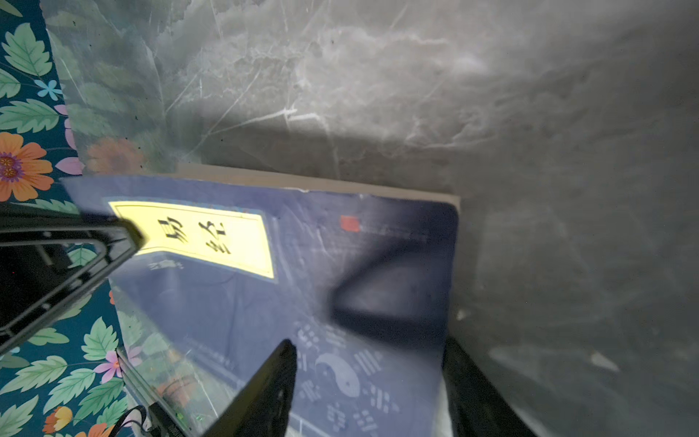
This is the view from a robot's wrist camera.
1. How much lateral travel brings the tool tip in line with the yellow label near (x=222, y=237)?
left: 2.7 in
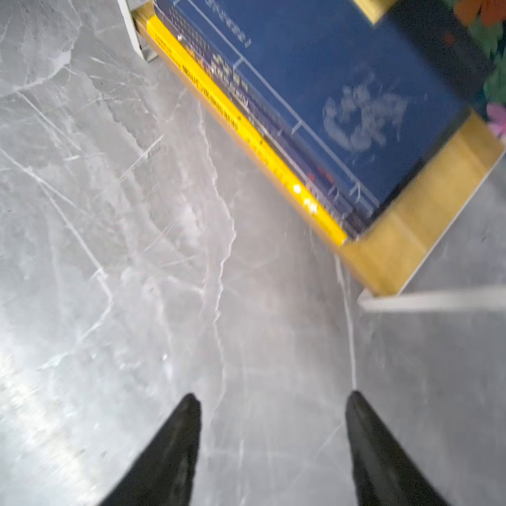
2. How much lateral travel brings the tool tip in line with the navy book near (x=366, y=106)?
right: 2.4 in
